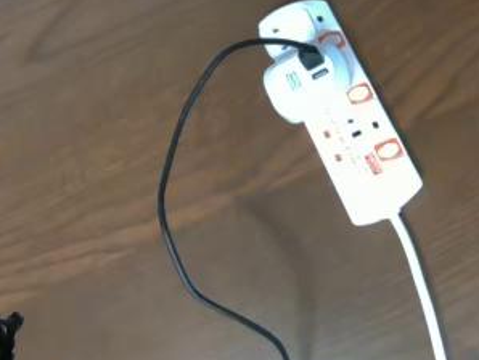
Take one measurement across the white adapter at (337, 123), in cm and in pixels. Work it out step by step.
True size ≈ 20.6 cm
Edges: (277, 11), (388, 218)
Size in the image = √((388 − 277)² + (218 − 11)²) = 235 px
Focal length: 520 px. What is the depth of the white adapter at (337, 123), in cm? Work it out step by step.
Distance from the camera = focal length × true size ÷ size in the image = 520 × 20.6 ÷ 235 = 45.6 cm
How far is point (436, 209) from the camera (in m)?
0.433
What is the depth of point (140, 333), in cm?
47.9
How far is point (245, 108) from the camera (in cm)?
49.5
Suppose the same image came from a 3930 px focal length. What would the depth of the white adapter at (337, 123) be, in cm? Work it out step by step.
Distance from the camera = focal length × true size ÷ size in the image = 3930 × 20.6 ÷ 235 = 344.5 cm
